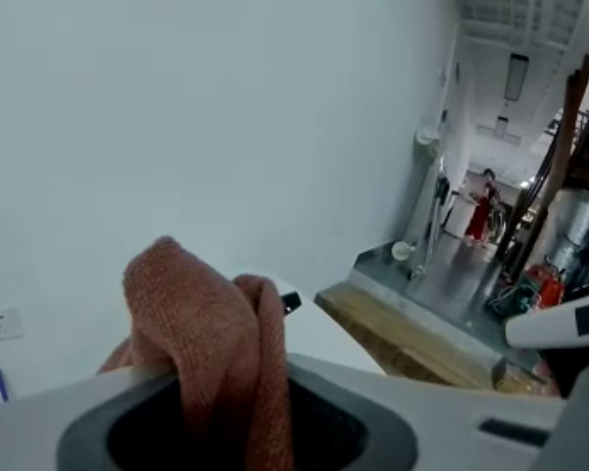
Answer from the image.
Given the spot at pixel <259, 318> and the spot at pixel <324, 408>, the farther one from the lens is the spot at pixel <259, 318>.
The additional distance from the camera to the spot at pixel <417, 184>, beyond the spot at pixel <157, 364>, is 80.7 inches.
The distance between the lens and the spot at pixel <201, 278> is 3.6 inches.
